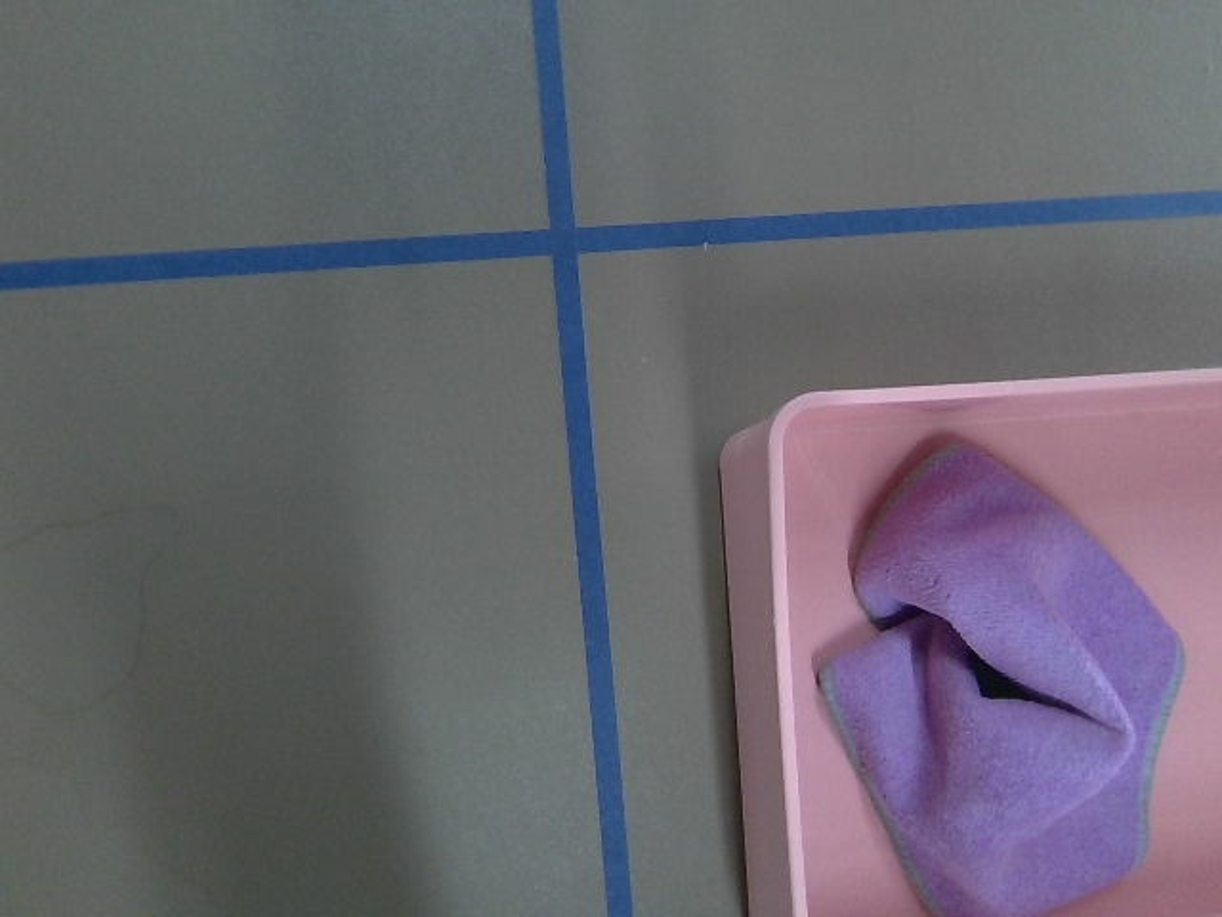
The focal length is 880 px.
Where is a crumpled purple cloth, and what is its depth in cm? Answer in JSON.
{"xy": [1005, 667], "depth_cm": 30.6}
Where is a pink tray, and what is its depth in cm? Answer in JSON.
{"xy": [820, 574], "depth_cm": 36.1}
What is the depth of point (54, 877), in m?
0.330
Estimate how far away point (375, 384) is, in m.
0.340
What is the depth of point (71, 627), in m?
0.329
